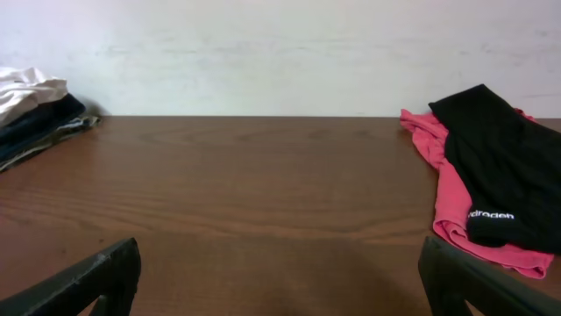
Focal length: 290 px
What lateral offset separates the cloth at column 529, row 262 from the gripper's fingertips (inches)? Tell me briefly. Close to 9.5 in right.
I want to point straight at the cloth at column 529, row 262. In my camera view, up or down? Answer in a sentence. Nudge it down.
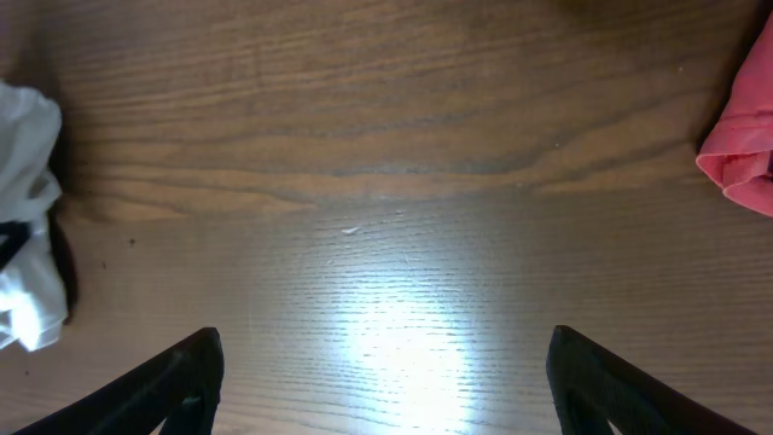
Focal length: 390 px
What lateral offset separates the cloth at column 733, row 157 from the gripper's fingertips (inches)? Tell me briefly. Close to 6.8 in right.
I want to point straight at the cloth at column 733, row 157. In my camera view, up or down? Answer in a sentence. Nudge it up.
